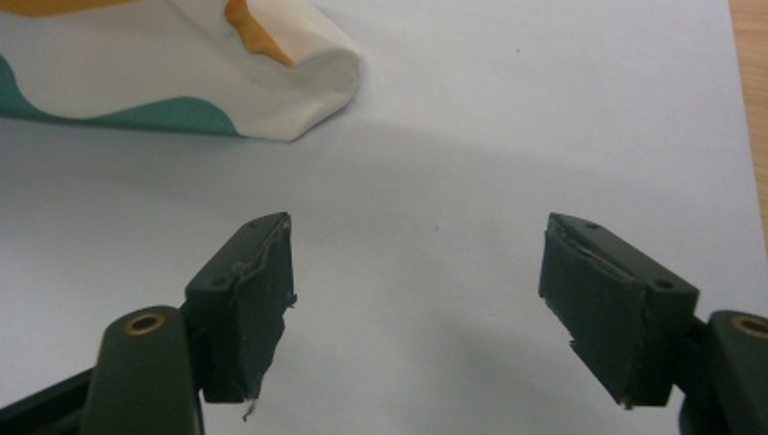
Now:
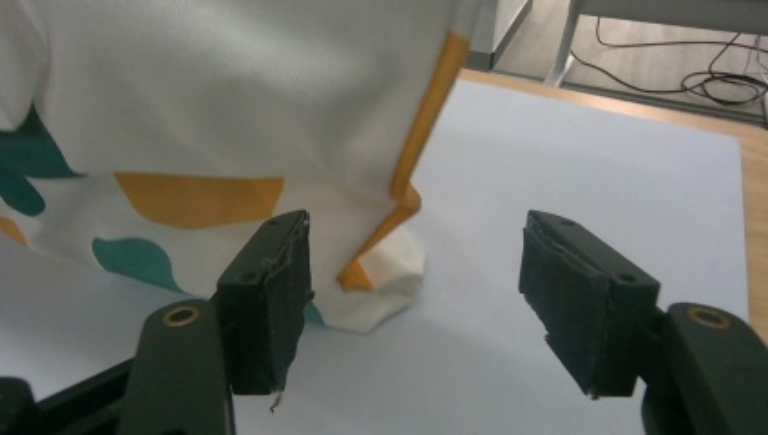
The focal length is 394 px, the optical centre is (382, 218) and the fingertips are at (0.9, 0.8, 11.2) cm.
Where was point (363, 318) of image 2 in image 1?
[286, 119]
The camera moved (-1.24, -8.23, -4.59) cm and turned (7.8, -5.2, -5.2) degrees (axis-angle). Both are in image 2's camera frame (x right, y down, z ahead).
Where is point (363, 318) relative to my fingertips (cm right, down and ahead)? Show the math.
In image 1: (286, 119)
Lens distortion: small
Corrected for the turn = (286, 119) rotated by (-7.8, 5.2, 5.2) degrees = (332, 169)
Shift in y = 169 - 318 = -149 px
Pixels from centre = 169 - 218 = -49 px
Depth = (focal length * move down - pixels from centre * move ahead) / shift = (394 * (-8.23) - (-49) * (-4.59)) / (-149) = (-3242.62 - 224.91) / (-149) = -3467.53 / (-149) = 23.3 cm
Right of the camera = (x - centre x) * depth / focal length = (363 - 382) * 23.3 / 394 = -1.1 cm
Down from the camera = (y - centre y) * depth / focal length = (318 - 218) * 23.3 / 394 = 5.9 cm
From the fingertips = (right, down, depth) - fingertips = (-1.1, 5.9, 23.3) - (0.9, 0.8, 11.2) = (-2.0, 5.1, 12.1) cm
Is that point where the fingertips would close? no
